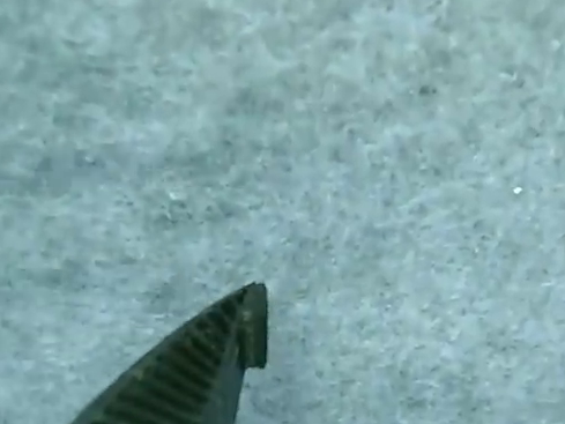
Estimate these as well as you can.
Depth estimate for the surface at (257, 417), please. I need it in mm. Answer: 135 millimeters
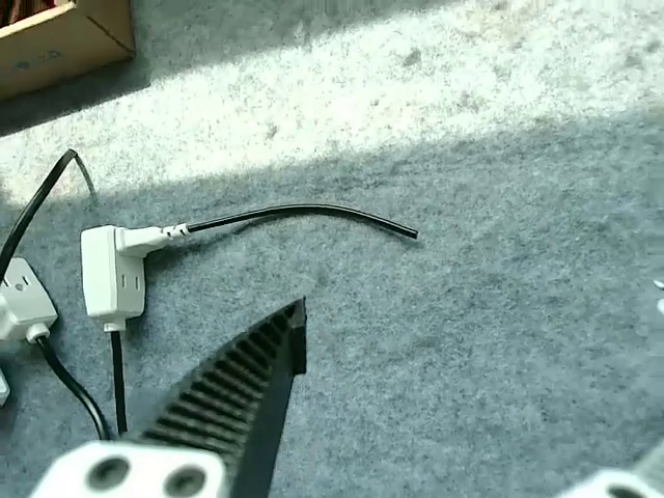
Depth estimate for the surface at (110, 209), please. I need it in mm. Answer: 288 millimeters
